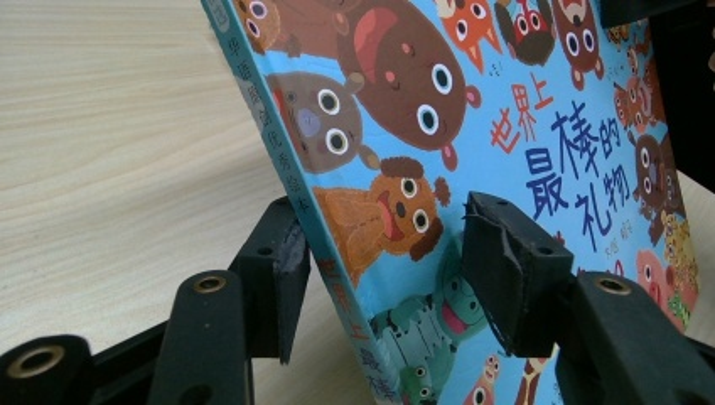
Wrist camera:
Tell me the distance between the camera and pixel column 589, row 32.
~7.1 inches.
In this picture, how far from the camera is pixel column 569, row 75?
~6.4 inches.
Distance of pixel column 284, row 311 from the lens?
~2.8 inches.
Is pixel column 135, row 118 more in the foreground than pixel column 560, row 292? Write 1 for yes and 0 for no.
0
